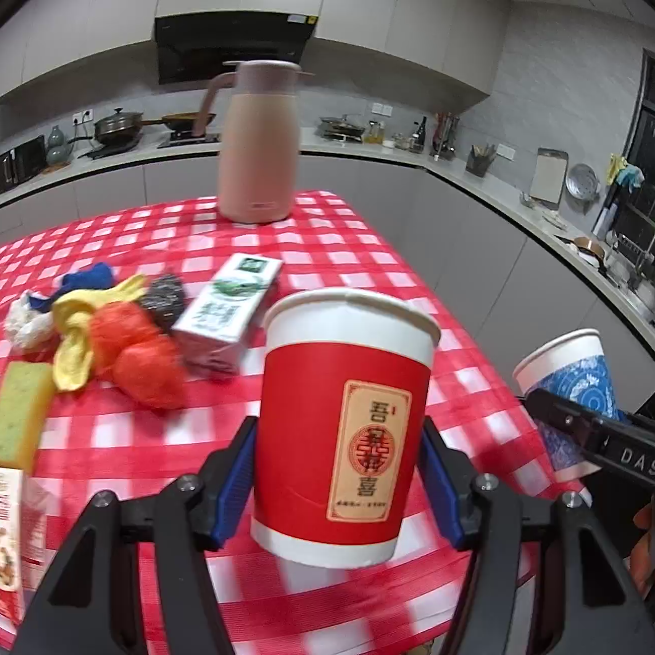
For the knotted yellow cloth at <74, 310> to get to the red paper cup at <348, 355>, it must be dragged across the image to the right.
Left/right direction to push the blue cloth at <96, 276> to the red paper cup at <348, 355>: right.
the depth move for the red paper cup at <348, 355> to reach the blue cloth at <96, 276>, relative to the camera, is farther
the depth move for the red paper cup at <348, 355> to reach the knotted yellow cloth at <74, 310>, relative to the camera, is farther
